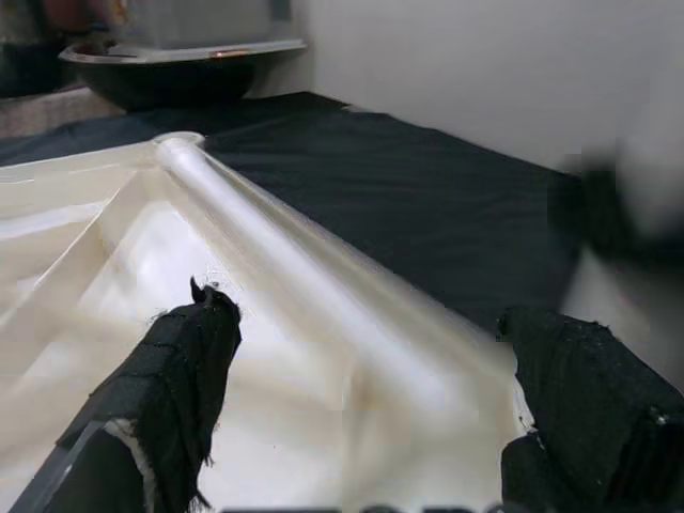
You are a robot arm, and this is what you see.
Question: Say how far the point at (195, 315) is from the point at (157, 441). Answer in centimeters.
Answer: 2.7

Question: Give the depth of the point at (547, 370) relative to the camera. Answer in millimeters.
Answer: 84

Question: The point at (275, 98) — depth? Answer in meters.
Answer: 0.816

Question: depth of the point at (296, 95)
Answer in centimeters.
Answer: 83.8

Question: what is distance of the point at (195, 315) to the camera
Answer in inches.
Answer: 3.4

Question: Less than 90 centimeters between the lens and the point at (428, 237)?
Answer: yes

